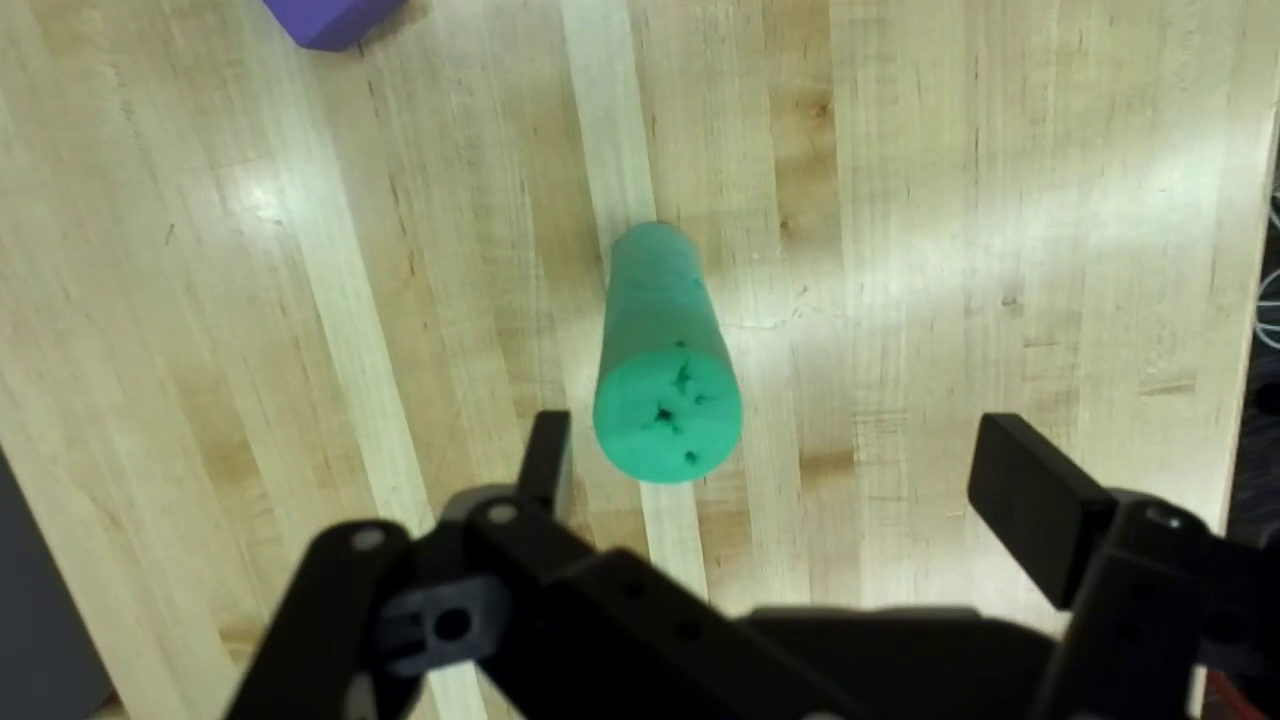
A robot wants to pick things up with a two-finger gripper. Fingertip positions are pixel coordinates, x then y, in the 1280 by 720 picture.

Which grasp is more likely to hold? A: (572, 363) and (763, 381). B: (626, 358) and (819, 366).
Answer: A

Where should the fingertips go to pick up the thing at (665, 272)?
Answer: [[564, 374], [770, 364]]

